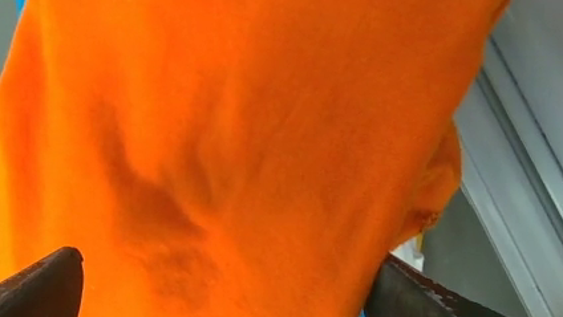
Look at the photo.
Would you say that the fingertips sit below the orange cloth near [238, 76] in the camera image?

yes

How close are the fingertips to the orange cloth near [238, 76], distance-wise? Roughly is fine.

roughly 5 centimetres

